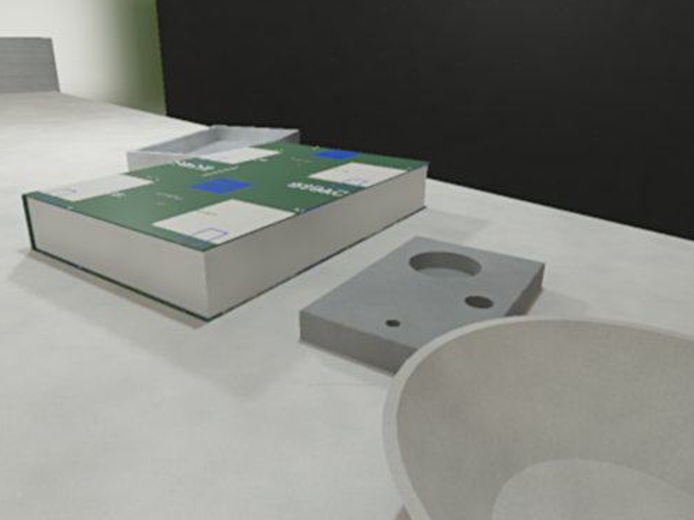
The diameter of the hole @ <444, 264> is 1.4 in.
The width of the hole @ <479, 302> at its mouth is 0.5 in.
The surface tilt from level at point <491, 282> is 0 deg.
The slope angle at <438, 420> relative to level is 52 deg.
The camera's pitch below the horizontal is 22 deg.
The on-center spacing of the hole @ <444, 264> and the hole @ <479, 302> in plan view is 1.7 in.
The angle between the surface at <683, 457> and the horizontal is 48 deg.
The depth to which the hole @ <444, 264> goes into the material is 0.4 in.
